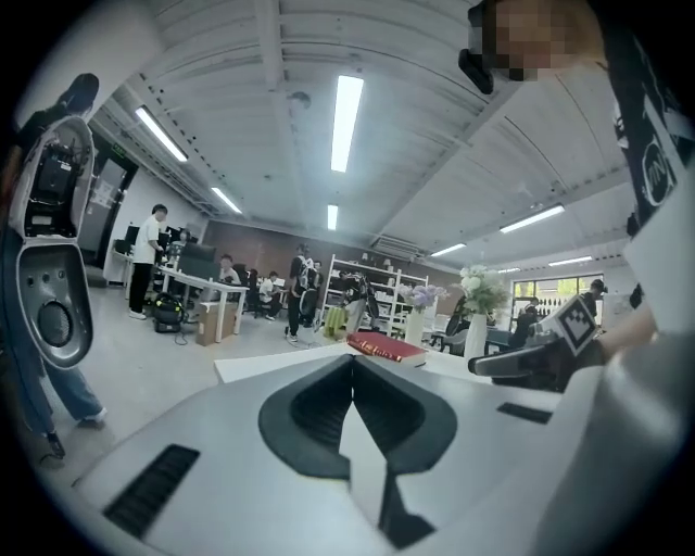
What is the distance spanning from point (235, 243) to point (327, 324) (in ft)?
11.645

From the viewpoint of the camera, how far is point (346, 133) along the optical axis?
1300 mm

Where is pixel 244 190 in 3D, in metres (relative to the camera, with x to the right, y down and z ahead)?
(-2.427, -2.005, 3.168)

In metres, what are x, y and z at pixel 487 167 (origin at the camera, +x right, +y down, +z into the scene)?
(1.824, -1.452, 1.549)

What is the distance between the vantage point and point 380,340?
619mm

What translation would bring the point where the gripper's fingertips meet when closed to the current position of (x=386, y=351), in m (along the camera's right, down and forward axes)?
(0.108, 0.184, 0.378)

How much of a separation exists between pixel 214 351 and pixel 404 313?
4.423 metres

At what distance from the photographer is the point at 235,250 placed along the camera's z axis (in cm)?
410.4

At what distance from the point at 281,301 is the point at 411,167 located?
4.068m

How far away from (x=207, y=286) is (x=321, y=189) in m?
2.562

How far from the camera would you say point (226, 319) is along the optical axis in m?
1.884

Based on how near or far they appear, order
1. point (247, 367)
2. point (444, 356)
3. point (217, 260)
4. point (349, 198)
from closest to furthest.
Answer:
point (247, 367), point (444, 356), point (349, 198), point (217, 260)

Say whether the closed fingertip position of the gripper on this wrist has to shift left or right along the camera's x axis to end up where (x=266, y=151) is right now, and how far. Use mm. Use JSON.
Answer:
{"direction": "left", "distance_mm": 1298}

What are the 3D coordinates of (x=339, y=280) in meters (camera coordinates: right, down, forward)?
(-0.275, 0.105, 4.375)

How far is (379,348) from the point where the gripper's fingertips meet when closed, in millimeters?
454

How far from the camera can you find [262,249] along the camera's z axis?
4.253 m

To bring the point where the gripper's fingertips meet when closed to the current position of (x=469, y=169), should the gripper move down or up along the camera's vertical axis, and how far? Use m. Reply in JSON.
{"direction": "up", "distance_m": 1.522}

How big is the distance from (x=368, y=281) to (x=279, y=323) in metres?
2.180

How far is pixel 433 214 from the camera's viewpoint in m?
3.030

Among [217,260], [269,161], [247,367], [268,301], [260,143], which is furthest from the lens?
[217,260]

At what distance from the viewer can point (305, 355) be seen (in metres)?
0.461

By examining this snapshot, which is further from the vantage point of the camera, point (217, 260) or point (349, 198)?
point (217, 260)

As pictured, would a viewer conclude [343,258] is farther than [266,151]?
Yes

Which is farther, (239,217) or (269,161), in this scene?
(239,217)

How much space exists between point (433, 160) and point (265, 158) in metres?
2.567

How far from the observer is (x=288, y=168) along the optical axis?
2222 mm

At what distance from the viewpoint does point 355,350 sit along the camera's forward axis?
584 mm
